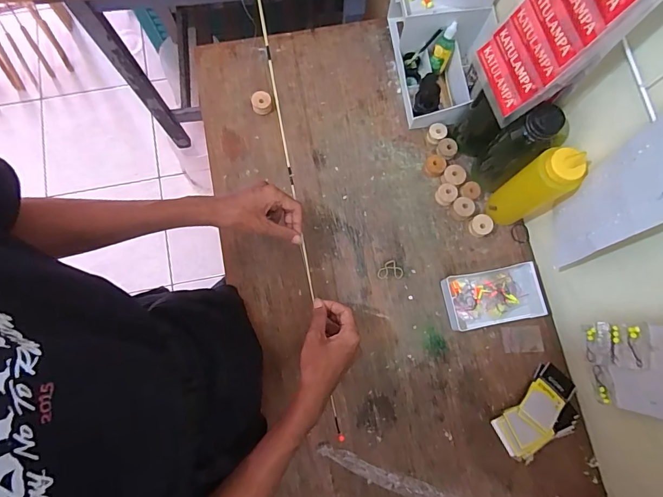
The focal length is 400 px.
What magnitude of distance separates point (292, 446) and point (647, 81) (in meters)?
0.520

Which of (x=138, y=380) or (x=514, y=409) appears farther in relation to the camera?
(x=514, y=409)

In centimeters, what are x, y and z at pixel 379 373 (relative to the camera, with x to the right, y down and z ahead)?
(7.4, 19.0, 60.9)

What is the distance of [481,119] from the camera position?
616 millimetres

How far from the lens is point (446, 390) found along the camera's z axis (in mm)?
603

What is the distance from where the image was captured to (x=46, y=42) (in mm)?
1440

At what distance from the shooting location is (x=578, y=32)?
40.5 cm

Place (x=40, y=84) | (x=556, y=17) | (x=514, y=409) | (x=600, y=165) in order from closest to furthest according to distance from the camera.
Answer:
(x=556, y=17), (x=600, y=165), (x=514, y=409), (x=40, y=84)

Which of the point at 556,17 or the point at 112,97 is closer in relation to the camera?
the point at 556,17

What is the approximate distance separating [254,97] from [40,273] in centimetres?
46.7

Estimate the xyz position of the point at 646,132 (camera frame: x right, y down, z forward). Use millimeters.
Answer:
(309, -114, 392)

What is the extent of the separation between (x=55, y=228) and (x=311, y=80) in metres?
0.473

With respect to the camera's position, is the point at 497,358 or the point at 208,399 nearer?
the point at 208,399

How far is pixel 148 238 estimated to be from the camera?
1.392m

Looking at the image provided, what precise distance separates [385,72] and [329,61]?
10.2 cm

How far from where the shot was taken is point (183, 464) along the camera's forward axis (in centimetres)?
38.0

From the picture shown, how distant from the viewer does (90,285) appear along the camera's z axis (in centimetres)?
34.8

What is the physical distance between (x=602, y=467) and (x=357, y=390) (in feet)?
1.164

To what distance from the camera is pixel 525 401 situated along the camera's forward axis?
23.02 inches

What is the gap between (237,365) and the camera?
19.09 inches

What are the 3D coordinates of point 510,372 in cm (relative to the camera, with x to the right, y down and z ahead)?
(27.2, 18.8, 60.6)

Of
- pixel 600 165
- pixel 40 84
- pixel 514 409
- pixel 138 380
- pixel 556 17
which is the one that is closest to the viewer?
pixel 138 380

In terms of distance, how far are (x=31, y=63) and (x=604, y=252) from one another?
1.856 metres
